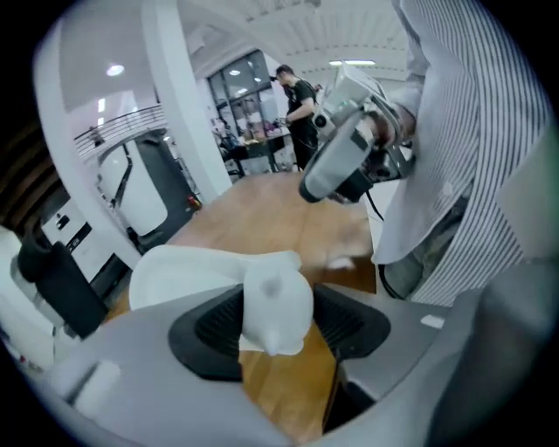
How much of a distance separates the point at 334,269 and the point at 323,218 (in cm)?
14.4

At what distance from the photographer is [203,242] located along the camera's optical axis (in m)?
0.35

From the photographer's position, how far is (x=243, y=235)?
0.34 meters

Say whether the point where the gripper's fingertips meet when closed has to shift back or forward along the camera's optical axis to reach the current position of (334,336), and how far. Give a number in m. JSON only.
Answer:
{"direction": "back", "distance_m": 0.050}

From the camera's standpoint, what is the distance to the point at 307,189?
11.5 centimetres

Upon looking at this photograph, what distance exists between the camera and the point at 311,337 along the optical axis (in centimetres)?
14.6

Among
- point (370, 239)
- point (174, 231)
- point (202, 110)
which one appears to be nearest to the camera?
point (370, 239)

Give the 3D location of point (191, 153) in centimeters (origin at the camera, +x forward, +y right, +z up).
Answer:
(84.7, -67.7, 53.8)

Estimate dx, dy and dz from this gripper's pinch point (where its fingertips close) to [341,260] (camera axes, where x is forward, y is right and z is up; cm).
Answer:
(11.9, 11.1, -1.9)

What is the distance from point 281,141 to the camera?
138.1 centimetres

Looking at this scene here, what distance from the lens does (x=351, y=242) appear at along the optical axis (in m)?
0.26

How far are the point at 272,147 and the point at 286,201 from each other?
3.463 feet

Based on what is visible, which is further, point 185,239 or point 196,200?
point 196,200

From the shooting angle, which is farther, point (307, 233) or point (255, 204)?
point (255, 204)

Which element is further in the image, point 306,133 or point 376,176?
point 306,133

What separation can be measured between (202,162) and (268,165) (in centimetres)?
67.9

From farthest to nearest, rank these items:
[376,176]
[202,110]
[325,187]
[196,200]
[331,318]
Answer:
1. [196,200]
2. [202,110]
3. [376,176]
4. [325,187]
5. [331,318]

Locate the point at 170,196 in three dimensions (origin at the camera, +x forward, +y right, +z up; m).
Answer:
(1.022, -1.013, 0.238)

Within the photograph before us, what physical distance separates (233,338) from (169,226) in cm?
138.6

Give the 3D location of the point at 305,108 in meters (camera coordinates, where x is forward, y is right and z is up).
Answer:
(0.899, 0.223, 0.962)

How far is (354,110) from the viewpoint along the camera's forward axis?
0.10 meters

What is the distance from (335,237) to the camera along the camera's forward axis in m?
0.27

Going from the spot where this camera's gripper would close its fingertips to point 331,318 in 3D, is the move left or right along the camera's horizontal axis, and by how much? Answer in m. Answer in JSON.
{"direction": "right", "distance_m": 0.023}

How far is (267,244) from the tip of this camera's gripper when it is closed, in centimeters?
19.4

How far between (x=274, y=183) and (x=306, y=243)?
36.4 cm

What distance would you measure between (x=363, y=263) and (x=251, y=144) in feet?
4.63

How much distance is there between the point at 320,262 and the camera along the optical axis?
23.7cm
